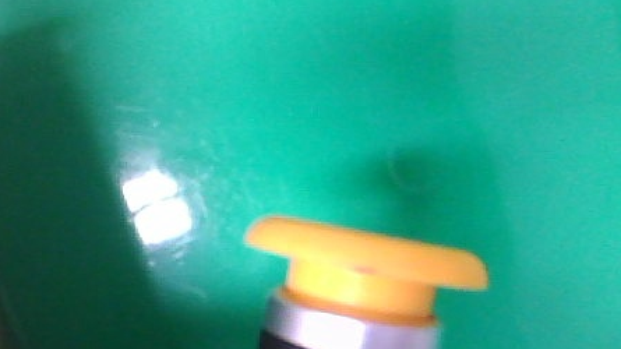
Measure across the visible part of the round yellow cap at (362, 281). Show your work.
Real size ~ 1.3 cm
Endpoints: (356, 315), (372, 233)
Size in the image = sqrt((372 - 356)**2 + (315 - 233)**2) = 84 px
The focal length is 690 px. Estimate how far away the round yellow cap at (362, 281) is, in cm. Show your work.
Distance from the camera = focal length * real size / size in the image = 690 * 1.3 / 84 = 10.7 cm
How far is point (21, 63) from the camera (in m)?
0.151
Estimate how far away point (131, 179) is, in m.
0.158
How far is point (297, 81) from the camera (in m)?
0.160
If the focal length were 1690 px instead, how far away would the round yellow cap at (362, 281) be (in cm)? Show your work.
Distance from the camera = focal length * real size / size in the image = 1690 * 1.3 / 84 = 26.2 cm
